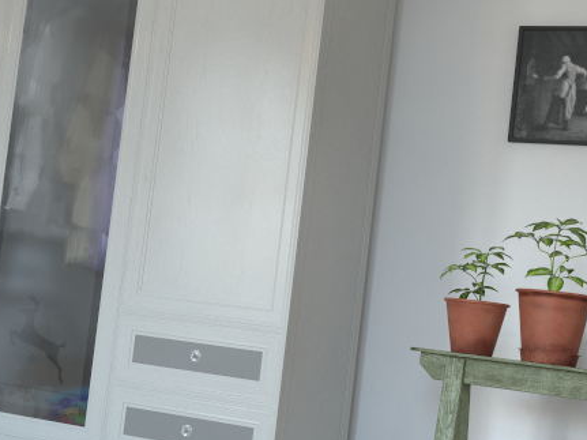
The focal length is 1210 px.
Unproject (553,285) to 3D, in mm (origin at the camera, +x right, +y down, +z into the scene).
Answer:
(623, 159, 3037)

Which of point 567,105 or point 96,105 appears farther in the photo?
point 96,105

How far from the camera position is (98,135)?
588 cm

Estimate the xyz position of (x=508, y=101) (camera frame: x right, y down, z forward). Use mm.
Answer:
(624, -348, 3665)

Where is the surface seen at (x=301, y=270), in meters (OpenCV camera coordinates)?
(0.02, 0.13, 3.09)

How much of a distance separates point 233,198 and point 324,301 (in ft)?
1.34

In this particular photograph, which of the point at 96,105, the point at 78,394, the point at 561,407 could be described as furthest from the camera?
the point at 96,105

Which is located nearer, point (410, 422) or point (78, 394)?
point (410, 422)

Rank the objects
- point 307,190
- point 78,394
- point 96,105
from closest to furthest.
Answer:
point 307,190, point 78,394, point 96,105

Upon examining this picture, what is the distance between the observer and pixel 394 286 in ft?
12.2

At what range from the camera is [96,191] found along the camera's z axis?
18.9 ft

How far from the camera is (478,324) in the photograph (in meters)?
3.09

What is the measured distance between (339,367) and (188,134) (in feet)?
2.67

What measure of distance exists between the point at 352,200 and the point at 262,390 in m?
0.68

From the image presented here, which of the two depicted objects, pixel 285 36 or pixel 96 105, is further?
pixel 96 105

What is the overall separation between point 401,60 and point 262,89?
2.61 ft

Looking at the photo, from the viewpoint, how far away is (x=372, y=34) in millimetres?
3507

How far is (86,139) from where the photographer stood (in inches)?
232

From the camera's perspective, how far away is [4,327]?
5906 mm

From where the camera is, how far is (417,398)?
12.0 ft

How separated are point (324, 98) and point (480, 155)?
2.30 ft

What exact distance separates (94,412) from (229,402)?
0.39m

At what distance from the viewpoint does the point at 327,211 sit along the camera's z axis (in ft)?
10.7
